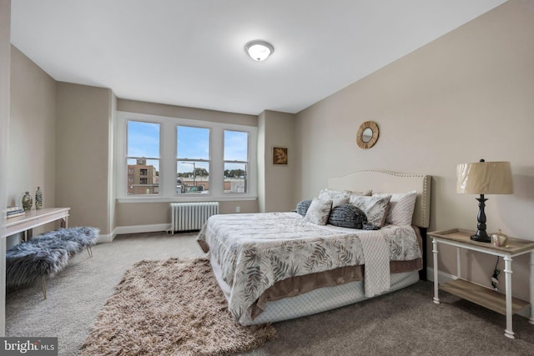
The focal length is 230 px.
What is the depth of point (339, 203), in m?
2.830
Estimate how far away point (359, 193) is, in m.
3.096
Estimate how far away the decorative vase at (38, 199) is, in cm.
304.7
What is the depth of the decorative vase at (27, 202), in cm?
281.2
